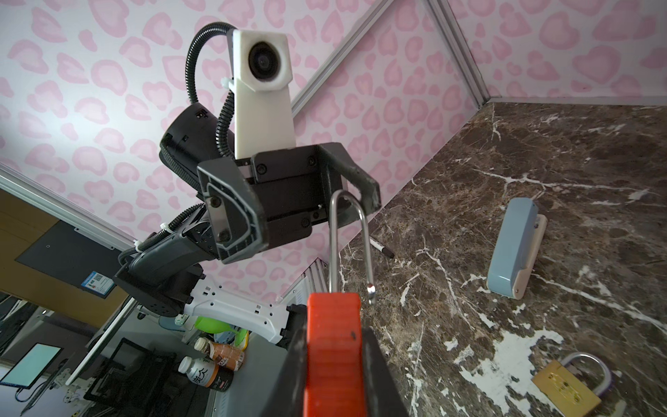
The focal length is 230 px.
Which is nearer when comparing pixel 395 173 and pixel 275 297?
pixel 395 173

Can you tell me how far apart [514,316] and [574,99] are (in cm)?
46.4

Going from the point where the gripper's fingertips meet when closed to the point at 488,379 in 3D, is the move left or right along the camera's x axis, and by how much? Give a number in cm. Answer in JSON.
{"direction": "right", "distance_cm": 22.6}

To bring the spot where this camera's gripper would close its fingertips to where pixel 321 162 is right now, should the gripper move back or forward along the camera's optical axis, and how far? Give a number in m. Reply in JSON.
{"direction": "forward", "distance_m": 0.084}

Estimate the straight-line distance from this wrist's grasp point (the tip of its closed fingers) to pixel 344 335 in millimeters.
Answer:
15

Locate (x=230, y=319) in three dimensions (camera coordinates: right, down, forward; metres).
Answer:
(-0.198, 0.202, 0.457)

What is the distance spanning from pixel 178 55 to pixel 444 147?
743mm

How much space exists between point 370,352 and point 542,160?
582 mm

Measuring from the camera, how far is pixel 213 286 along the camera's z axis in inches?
18.25

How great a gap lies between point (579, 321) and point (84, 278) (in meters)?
1.156

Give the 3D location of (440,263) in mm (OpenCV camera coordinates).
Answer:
(229, 108, 495)

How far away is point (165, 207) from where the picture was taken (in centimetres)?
67.5

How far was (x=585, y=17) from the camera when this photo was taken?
1.346 ft

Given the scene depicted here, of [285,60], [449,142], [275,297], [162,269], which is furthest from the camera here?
[275,297]

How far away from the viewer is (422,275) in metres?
0.511

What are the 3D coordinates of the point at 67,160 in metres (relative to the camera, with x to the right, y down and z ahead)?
(-0.658, -0.115, 0.581)

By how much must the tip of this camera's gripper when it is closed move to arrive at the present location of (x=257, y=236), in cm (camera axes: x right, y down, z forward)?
(-4.0, -3.7, 3.5)

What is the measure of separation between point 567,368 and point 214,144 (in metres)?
0.477

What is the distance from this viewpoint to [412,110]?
2.384 feet

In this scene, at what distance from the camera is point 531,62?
0.541 m

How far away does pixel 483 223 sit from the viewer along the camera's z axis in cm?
47.8

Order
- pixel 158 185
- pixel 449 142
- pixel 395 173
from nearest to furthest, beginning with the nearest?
pixel 158 185 → pixel 449 142 → pixel 395 173

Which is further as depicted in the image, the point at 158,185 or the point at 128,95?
the point at 158,185

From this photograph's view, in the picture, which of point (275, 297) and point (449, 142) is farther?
point (275, 297)

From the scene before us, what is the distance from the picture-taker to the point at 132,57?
0.538m

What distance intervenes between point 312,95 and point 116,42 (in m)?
0.446

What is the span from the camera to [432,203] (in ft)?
2.008
